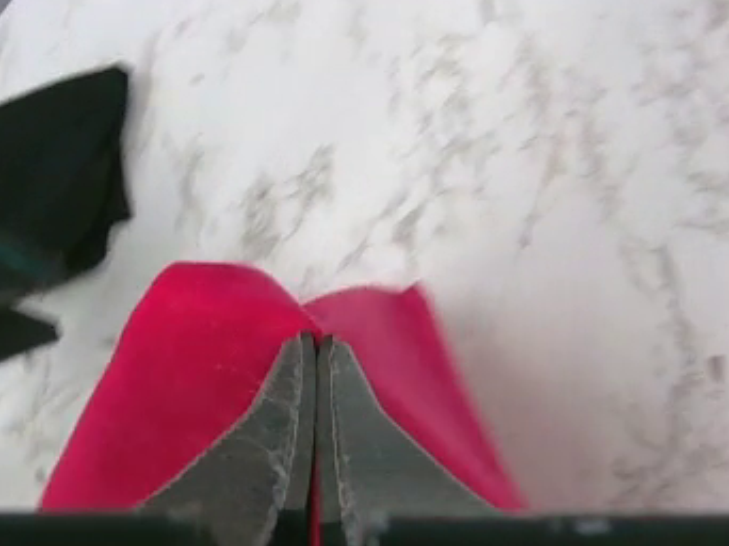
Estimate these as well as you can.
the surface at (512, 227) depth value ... 48.1cm
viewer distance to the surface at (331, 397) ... 11.5cm
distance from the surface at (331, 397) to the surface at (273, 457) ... 2.3cm
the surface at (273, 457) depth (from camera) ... 9.3cm
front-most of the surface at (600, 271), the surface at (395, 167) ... the surface at (600, 271)
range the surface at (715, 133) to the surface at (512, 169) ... 11.3cm
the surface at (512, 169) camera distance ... 50.1cm
